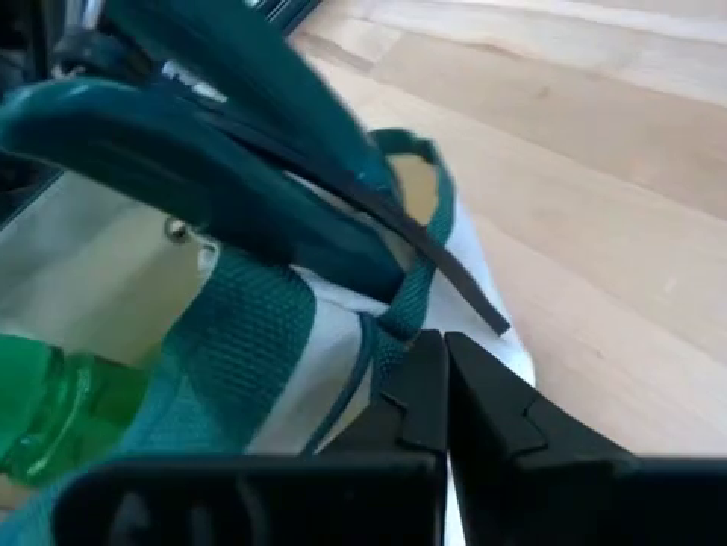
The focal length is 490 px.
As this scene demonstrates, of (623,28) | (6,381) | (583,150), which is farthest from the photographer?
(623,28)

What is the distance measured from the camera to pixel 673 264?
0.569 feet

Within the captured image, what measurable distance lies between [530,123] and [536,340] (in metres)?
0.12

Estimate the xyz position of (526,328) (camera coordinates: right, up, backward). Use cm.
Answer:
(6.6, -2.2, -19.4)

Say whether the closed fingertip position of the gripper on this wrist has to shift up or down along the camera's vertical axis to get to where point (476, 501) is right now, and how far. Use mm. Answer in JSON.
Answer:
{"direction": "down", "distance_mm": 19}

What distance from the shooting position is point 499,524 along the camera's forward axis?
6.7 centimetres

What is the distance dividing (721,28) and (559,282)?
0.476 feet

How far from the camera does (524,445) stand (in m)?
0.06

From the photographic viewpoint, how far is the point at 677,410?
5.93 inches

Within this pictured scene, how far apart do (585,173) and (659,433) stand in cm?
11.5

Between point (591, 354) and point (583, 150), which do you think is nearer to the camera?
point (591, 354)

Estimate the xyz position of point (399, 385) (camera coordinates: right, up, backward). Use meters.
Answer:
(0.006, -0.018, -0.077)

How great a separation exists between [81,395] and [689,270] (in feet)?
0.64

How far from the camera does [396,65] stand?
34.7cm

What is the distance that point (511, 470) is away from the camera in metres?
0.06

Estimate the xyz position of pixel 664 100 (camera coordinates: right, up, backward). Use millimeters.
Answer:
(135, 77, -209)

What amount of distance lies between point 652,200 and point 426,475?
19.6cm

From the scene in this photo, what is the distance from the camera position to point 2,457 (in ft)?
0.39

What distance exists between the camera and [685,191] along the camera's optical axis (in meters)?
0.18

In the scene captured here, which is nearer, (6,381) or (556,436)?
(556,436)

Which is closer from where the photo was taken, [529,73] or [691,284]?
[691,284]

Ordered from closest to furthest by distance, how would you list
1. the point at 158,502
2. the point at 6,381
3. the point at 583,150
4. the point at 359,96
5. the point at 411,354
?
the point at 158,502
the point at 411,354
the point at 6,381
the point at 583,150
the point at 359,96

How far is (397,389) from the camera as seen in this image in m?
0.08

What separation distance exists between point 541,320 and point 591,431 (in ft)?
0.44

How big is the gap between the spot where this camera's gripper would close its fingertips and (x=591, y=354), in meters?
0.09

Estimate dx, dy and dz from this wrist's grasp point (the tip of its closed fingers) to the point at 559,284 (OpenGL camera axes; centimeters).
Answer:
(6.1, 1.3, -8.7)

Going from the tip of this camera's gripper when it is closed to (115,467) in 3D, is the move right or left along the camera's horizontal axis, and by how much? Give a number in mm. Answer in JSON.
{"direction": "left", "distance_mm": 36}
